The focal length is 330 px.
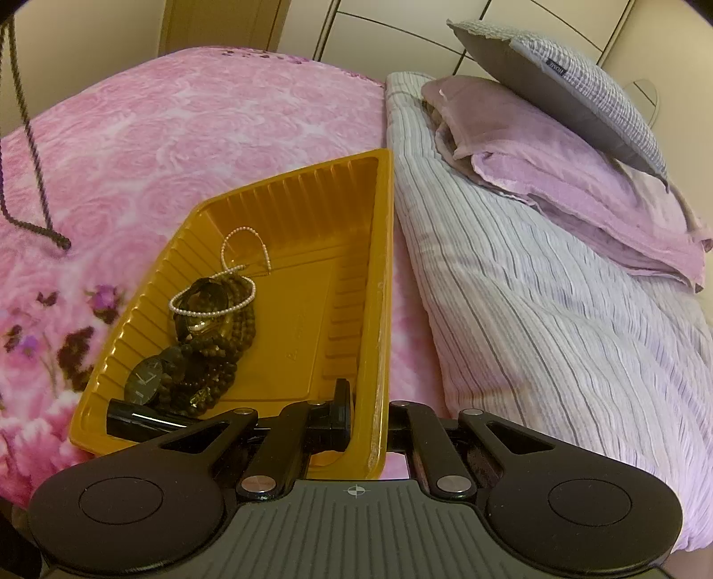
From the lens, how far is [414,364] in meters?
0.31

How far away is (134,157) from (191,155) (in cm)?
9.4

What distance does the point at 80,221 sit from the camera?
28.2 cm

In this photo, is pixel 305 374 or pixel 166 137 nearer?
pixel 305 374

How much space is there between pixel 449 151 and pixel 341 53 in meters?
1.83

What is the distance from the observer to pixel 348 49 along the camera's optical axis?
1655 mm

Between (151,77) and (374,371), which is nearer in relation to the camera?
(374,371)

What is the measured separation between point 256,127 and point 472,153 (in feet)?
1.33

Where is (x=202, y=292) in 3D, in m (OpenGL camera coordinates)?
(-0.124, 0.012, -0.252)

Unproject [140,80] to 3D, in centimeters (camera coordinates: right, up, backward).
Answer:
(-54.7, 57.9, -56.7)

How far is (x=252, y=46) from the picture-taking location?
159.9cm

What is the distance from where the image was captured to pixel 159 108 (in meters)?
0.51

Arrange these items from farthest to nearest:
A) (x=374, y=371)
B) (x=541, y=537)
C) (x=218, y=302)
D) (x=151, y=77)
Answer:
(x=151, y=77) → (x=218, y=302) → (x=374, y=371) → (x=541, y=537)

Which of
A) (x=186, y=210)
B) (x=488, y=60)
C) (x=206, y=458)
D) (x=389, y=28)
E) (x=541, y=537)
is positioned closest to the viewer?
(x=541, y=537)

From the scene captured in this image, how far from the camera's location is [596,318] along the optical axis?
26.1 cm

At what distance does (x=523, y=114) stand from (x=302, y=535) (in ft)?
1.75

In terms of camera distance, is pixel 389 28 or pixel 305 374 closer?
pixel 305 374

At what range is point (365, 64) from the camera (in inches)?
68.07

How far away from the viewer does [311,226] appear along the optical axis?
0.30 meters

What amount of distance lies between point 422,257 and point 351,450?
264 mm

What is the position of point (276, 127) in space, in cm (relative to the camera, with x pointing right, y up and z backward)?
(-15.1, 34.9, -56.8)

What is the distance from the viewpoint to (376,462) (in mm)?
90

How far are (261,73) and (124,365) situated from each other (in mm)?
953
